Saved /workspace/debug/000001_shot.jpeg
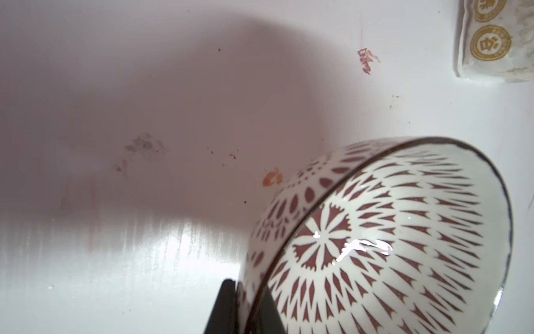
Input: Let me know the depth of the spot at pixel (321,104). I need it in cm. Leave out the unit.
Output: 16.3
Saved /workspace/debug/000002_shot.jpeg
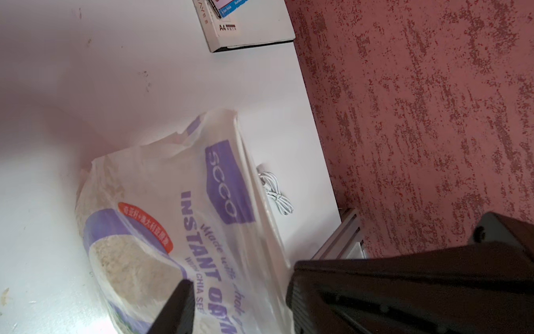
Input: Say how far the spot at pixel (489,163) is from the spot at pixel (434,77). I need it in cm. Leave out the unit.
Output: 16.0
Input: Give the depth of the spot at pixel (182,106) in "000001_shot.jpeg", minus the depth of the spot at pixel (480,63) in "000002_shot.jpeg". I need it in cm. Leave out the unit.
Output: -31.0
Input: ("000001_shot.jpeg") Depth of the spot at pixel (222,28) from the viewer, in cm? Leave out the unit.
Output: 13.0
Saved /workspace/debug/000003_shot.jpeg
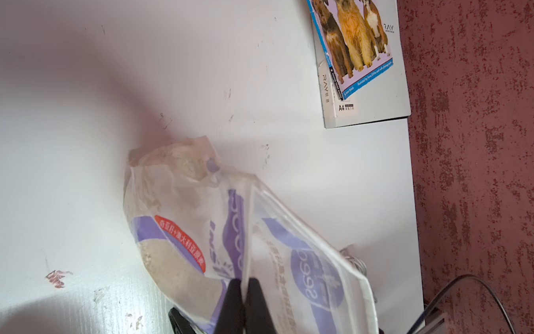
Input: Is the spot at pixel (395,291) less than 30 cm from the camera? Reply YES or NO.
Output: NO
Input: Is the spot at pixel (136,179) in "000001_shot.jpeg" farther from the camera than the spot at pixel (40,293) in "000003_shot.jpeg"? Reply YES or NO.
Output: NO
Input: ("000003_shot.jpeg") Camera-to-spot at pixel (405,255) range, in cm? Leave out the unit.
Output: 52.7
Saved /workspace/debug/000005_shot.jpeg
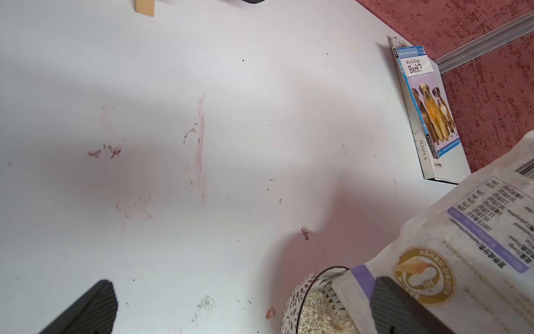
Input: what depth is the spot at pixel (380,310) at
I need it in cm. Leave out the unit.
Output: 9.8
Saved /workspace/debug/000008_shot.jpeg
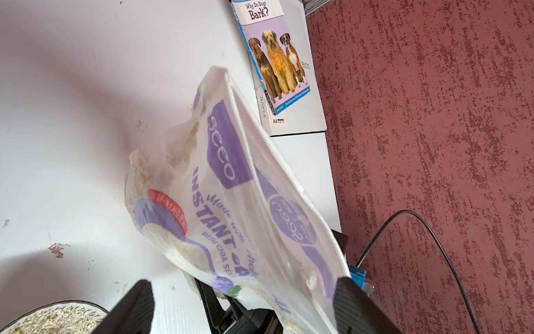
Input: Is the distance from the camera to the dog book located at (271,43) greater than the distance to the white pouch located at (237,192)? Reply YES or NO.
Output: YES
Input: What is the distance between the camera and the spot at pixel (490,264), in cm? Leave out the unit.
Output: 56.0
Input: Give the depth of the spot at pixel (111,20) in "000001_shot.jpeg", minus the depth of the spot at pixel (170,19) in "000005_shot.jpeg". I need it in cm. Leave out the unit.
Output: -17.0
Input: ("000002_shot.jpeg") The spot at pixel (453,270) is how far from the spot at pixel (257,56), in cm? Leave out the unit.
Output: 40.5
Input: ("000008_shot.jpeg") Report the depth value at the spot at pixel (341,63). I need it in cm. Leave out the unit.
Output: 72.2
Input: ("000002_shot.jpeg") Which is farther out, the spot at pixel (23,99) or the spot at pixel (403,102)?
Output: spot at pixel (403,102)
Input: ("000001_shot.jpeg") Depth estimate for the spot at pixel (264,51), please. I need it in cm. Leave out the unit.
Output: 14.2
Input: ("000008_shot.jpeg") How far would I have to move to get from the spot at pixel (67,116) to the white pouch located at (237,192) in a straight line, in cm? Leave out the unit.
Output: 26.3
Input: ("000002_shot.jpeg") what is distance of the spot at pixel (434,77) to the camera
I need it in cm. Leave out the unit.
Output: 47.9
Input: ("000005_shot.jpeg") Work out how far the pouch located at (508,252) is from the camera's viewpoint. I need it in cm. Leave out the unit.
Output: 21.2
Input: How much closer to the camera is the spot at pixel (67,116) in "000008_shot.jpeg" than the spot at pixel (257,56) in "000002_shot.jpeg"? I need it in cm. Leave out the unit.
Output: 16.9
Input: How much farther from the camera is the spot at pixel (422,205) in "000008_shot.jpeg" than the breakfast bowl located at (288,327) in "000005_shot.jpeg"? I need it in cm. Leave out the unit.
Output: 37.7
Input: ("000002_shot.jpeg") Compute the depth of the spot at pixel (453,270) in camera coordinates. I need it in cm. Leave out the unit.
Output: 10.1
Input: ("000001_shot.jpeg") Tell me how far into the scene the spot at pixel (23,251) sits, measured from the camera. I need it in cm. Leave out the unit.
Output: 11.5
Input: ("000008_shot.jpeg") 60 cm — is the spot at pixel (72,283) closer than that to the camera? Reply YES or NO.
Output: YES
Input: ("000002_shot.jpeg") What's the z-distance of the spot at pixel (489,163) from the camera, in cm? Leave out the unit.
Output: 47.7
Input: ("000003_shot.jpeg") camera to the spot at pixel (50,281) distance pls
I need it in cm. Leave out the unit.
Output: 21.1
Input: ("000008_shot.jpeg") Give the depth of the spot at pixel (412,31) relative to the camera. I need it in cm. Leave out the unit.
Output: 60.9
